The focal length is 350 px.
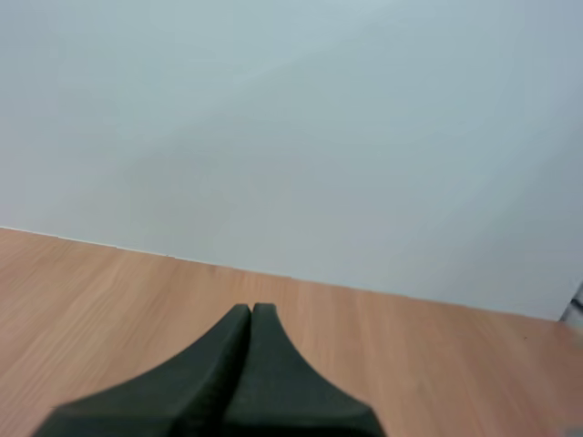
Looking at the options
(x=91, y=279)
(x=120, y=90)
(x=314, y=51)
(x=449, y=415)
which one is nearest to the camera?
(x=449, y=415)

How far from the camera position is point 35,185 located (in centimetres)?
49.3

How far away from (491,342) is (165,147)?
500 mm

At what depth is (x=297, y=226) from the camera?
0.494m

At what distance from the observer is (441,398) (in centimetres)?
37.1

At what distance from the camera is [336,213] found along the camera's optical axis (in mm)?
482

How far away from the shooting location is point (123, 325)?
0.394 metres

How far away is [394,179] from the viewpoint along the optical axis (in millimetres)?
456

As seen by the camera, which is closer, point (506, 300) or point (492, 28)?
point (492, 28)

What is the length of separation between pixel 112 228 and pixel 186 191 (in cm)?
13.4

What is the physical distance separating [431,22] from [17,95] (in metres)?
0.500

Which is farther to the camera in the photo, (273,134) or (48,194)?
(48,194)

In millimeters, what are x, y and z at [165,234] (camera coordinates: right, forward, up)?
(-187, 514, -18)

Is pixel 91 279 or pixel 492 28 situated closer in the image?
pixel 492 28

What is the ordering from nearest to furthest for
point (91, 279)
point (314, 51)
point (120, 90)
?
1. point (314, 51)
2. point (120, 90)
3. point (91, 279)

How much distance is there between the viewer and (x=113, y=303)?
423 mm

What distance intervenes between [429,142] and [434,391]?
288 mm

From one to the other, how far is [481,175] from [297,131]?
0.241 m

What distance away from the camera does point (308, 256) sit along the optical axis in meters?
0.515

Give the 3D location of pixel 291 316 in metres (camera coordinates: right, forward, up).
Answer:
(-0.002, 0.453, -0.121)

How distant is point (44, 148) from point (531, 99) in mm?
615

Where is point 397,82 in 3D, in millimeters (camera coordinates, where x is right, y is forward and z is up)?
(120, 405, 161)

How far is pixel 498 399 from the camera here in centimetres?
38.2
